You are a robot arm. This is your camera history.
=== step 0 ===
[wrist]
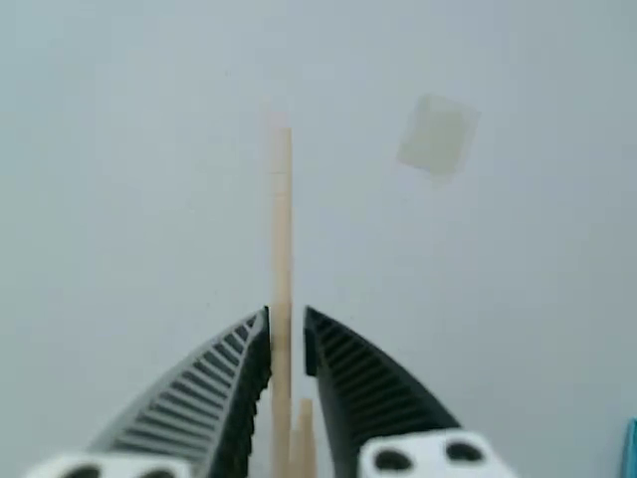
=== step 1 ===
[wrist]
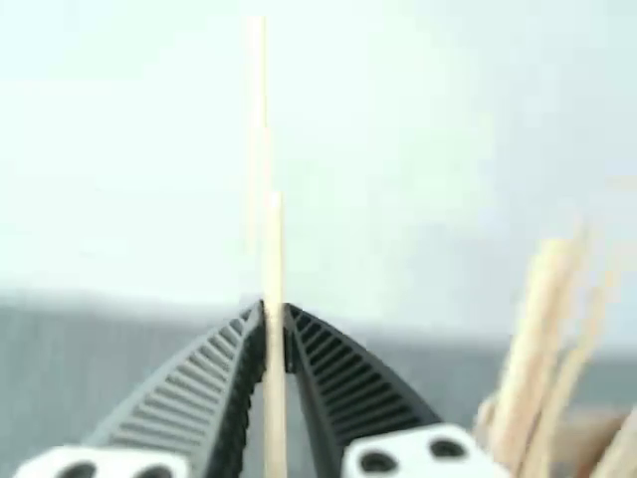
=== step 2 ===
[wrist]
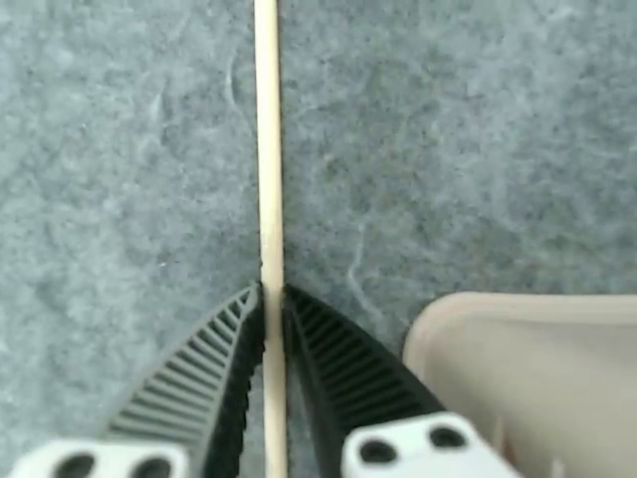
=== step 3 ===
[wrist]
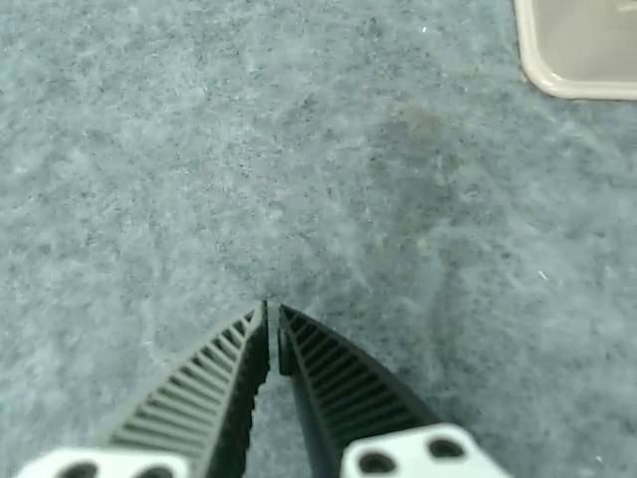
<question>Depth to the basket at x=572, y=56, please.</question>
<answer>Roughly 0.174 meters from the viewpoint.</answer>
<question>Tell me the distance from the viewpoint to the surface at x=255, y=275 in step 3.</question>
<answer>Roughly 0.154 meters.</answer>
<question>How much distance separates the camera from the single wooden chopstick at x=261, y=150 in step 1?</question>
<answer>Depth: 0.353 meters.</answer>
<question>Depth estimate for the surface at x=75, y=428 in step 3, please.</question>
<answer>I'd say 0.143 meters.</answer>
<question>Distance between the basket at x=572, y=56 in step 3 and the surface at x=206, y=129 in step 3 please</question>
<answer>roughly 0.143 meters</answer>
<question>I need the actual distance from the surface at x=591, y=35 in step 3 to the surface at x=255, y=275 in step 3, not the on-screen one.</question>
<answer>The distance is about 0.159 meters.</answer>
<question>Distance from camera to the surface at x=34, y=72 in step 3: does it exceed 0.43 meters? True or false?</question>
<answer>false</answer>
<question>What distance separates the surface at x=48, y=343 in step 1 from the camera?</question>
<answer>Looks like 0.356 meters.</answer>
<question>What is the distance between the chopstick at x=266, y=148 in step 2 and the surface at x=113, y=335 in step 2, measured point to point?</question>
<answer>I'd say 0.066 meters.</answer>
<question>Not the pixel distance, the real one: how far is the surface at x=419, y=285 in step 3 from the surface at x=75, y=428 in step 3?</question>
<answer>roughly 0.121 meters</answer>
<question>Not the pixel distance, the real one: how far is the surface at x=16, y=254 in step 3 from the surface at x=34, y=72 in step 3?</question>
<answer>That's roughly 0.074 meters.</answer>
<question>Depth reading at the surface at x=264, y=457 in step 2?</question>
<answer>Depth: 0.129 meters.</answer>
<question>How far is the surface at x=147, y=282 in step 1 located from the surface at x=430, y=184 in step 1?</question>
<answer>Best guess: 0.264 meters.</answer>
